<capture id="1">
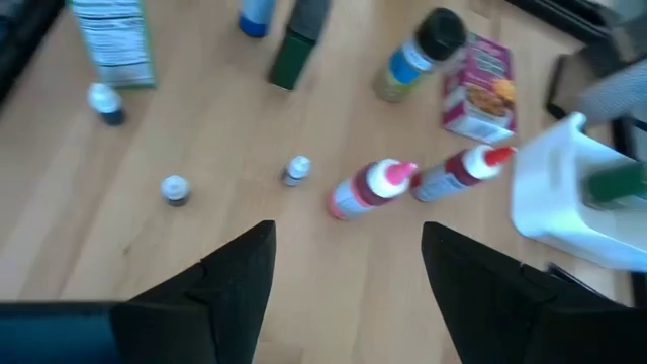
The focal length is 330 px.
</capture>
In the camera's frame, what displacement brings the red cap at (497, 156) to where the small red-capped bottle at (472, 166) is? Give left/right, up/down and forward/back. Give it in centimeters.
Left: 1.5cm, then down: 0.8cm, then forward: 1.3cm
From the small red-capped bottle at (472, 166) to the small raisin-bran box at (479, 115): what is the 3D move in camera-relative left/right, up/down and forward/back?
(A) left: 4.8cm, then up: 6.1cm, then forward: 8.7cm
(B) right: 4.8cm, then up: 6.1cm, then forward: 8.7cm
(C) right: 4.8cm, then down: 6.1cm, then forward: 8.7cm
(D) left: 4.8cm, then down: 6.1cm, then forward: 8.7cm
(B) right: 4.8cm, then up: 6.1cm, then forward: 8.7cm
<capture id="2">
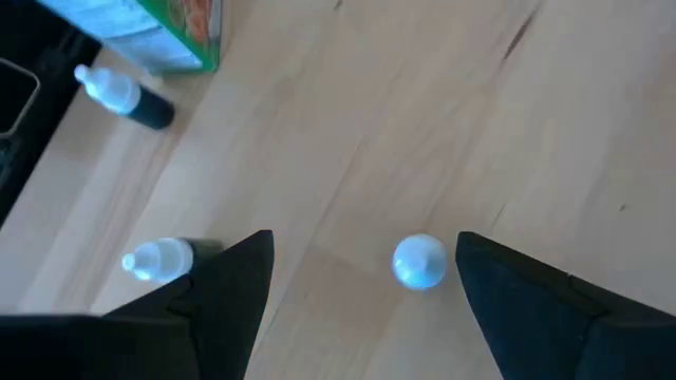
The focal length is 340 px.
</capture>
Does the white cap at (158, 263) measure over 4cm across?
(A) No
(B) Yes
(A) No
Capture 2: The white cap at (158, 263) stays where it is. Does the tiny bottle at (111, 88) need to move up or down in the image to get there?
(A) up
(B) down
(B) down
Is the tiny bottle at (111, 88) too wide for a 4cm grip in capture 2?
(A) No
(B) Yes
(A) No
